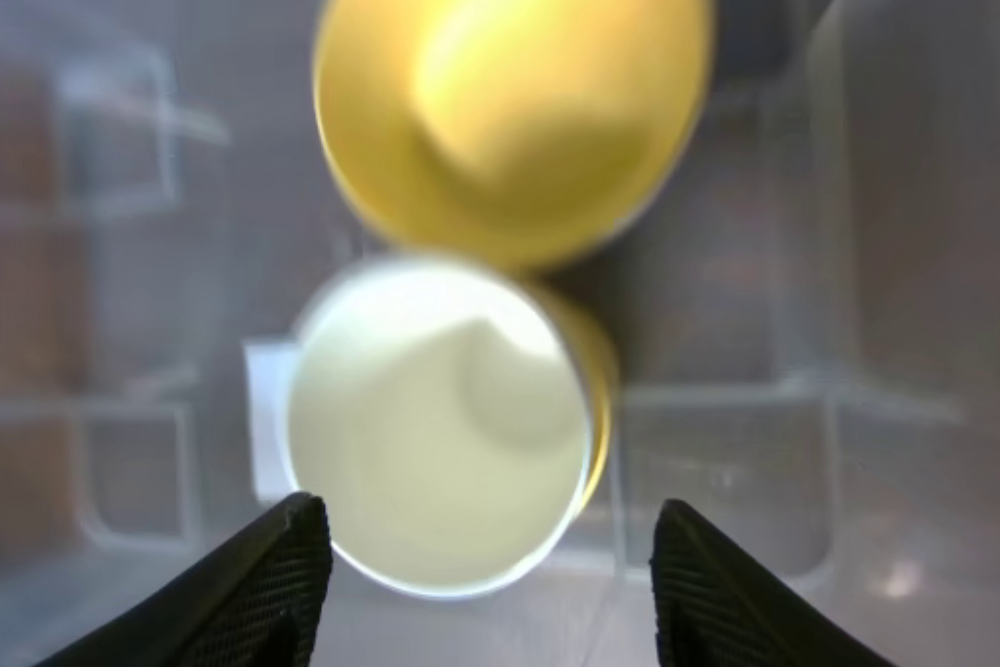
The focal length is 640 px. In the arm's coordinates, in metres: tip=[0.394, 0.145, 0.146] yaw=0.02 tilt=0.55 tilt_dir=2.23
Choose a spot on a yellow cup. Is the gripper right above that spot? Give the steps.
Yellow cup: at (512, 77)
Where the gripper would land: (625, 414)
Gap right in the image: about -0.038 m
Gap up in the image: about 0.123 m
Image right, in the arm's axes = (cos(yaw), sin(yaw)) = (cos(0.02), sin(0.02)) = (1.000, 0.020)
Image up, in the arm's axes = (-sin(yaw), cos(yaw)) = (-0.020, 1.000)
Move = gap right * image right + gap up * image up = -0.038 * (1.000, 0.020) + 0.123 * (-0.020, 1.000) = (-0.040, 0.122) m
New position = tip + move = (0.394, 0.145) + (-0.040, 0.122) = (0.354, 0.267) m
Distance to move = sqrt((-0.040)^2 + 0.122^2) = 0.128 m
Lined up (within 0.02 m)? 0.128 >= 0.02, so no
